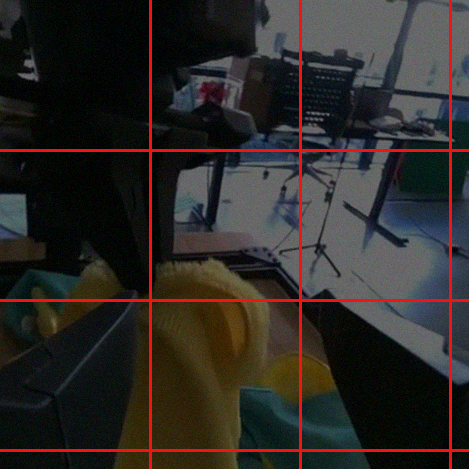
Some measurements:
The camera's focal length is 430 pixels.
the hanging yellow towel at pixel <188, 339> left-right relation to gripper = Left.
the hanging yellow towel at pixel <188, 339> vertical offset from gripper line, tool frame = Down 4.4 cm.
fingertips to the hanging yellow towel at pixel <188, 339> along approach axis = 4.9 cm.
